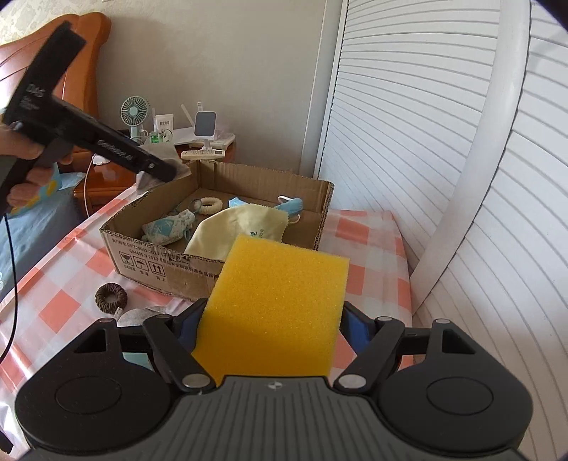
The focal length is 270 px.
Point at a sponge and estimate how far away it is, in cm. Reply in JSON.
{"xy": [271, 319], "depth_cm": 11.2}
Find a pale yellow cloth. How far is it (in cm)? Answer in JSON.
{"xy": [216, 234], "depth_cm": 33.5}
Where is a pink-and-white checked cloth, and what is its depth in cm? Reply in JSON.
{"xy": [56, 295], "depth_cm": 27.3}
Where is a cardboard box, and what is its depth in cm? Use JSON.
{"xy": [160, 268], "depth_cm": 27.5}
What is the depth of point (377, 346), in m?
0.071
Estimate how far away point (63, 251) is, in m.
0.332
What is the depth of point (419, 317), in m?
0.358
